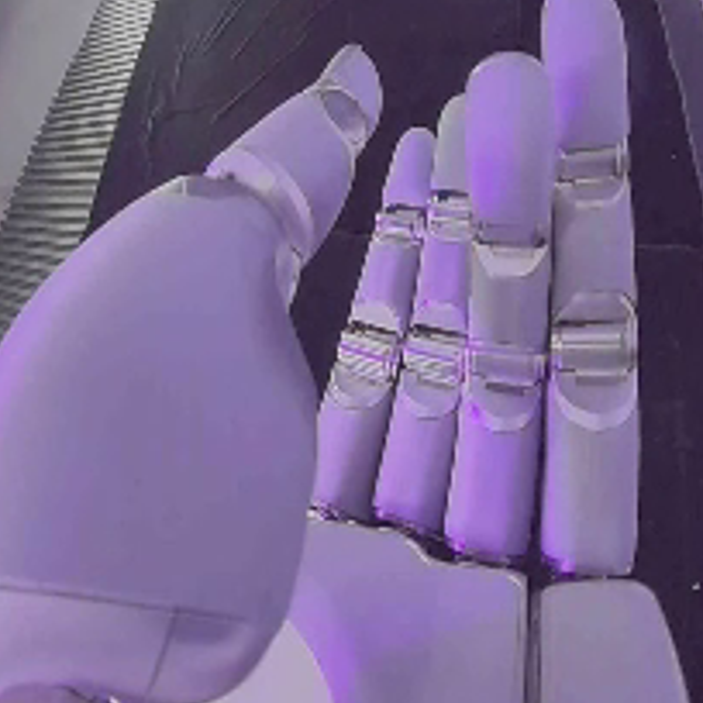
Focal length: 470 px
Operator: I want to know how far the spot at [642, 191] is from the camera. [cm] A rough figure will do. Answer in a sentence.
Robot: The spot at [642, 191] sits about 70 cm away.
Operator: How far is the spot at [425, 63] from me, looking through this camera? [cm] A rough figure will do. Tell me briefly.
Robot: Looks like 84 cm.
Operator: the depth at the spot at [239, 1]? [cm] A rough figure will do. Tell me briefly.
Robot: About 106 cm from the camera.
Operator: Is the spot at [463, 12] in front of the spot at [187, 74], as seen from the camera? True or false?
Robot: true
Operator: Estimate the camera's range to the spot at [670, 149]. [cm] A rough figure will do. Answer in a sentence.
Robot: It's 69 cm away.
